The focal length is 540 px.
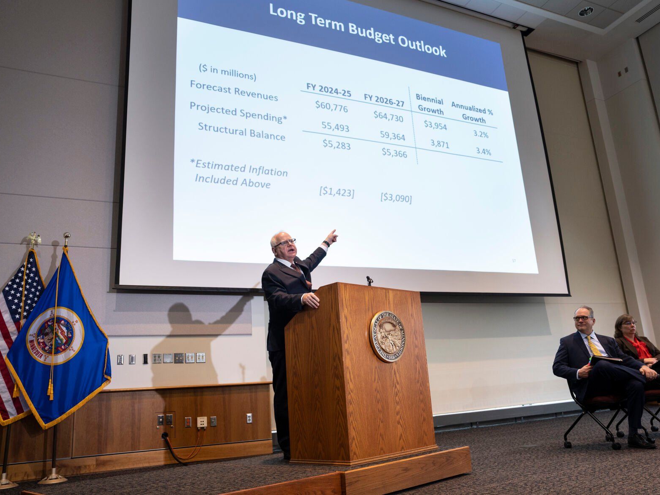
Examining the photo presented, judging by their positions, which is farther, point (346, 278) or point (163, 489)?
point (346, 278)

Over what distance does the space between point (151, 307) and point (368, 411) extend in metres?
2.17

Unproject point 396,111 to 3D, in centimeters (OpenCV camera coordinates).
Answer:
(65, -133, 524)

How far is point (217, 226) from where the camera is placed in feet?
13.7

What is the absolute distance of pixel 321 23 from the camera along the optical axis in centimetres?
520

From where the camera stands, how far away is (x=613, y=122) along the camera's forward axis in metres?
7.30

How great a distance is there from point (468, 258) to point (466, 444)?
186cm

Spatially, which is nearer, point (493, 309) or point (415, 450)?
point (415, 450)

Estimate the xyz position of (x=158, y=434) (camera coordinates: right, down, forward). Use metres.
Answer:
(-1.19, 1.30, 3.77)

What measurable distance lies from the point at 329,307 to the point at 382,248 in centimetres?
218

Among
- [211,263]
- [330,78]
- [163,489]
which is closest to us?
[163,489]

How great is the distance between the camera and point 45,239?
391 centimetres

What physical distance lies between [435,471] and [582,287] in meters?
4.58

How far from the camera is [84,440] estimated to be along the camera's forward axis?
11.8 ft

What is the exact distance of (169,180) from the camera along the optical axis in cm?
415

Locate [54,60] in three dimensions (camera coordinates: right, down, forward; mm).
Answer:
(-2181, -1480, 4325)

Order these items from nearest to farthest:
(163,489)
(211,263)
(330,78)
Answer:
(163,489) → (211,263) → (330,78)

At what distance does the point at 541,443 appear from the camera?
3.72 m

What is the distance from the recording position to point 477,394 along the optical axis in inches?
208

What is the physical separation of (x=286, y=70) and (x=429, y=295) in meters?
2.47

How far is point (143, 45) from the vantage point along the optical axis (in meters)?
4.39

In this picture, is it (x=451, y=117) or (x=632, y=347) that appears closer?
(x=632, y=347)

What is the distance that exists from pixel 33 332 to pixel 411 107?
3804 millimetres
